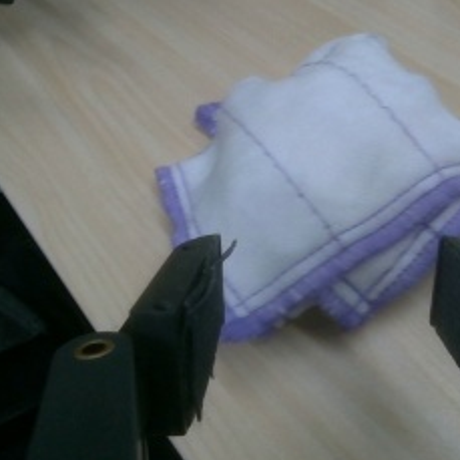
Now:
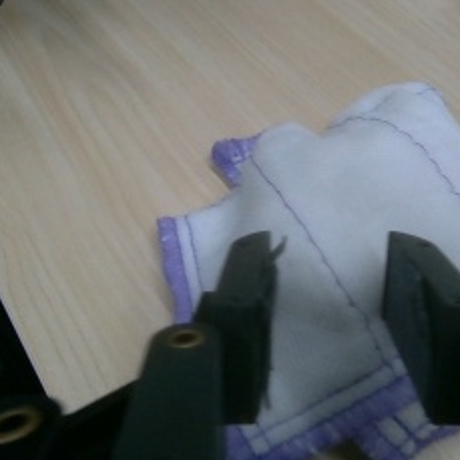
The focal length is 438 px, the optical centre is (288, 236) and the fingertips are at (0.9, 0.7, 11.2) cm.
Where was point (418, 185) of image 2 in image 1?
[351, 104]
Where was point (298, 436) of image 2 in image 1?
[270, 302]
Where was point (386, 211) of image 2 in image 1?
[326, 126]
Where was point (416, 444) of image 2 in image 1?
[369, 306]
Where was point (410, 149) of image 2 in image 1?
[347, 79]
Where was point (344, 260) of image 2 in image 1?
[293, 163]
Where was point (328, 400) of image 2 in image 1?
[290, 271]
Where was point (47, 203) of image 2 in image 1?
[67, 171]
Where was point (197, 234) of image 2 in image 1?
[187, 174]
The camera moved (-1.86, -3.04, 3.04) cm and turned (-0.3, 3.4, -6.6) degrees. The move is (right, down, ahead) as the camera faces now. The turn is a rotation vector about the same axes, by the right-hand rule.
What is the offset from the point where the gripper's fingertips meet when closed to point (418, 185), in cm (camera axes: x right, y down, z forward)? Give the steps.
In image 1: (351, 104)
Lens distortion: small
With the camera's turn undone = (351, 104) rotated by (0.3, -3.4, 6.6) degrees = (340, 109)
Disparity in x = 340 - 418 = -78 px
Pixels from centre = 340 - 288 = 52 px
Depth = (focal length · move right - pixels from centre · move ahead) / disparity = (438 · (-1.86) - 52 · 3.04) / (-78) = (-814.68 - 158.08) / (-78) = -972.76 / (-78) = 12.5 cm
Right of the camera = (x - centre x) · depth / focal length = (418 - 288) · 12.5 / 438 = 3.7 cm
Down from the camera = (y - centre y) · depth / focal length = (185 - 236) · 12.5 / 438 = -1.5 cm
Offset = (right, down, depth) - fingertips = (3.7, -1.5, 12.5) - (0.9, 0.7, 11.2) = (2.8, -2.2, 1.3) cm
If I closed now, would that point be between the fingertips? no
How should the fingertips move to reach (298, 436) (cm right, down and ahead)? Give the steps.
In image 1: (270, 302)
Lens distortion: small
With the camera's turn undone = (270, 302) rotated by (0.3, -3.4, 6.6) degrees = (237, 296)
Disparity in y = 296 - 436 = -140 px
Pixels from centre = 296 - 236 = 60 px
Depth = (focal length · move down - pixels from centre · move ahead) / disparity = (438 · (-3.04) - 60 · 3.04) / (-140) = (-1331.52 - 182.4) / (-140) = -1513.92 / (-140) = 10.8 cm
Right of the camera = (x - centre x) · depth / focal length = (298 - 288) · 10.8 / 438 = 0.2 cm
Down from the camera = (y - centre y) · depth / focal length = (436 - 236) · 10.8 / 438 = 4.9 cm
Offset = (right, down, depth) - fingertips = (0.2, 4.9, 10.8) - (0.9, 0.7, 11.2) = (-0.7, 4.2, -0.4) cm
If I closed now, would that point be between the fingertips? no
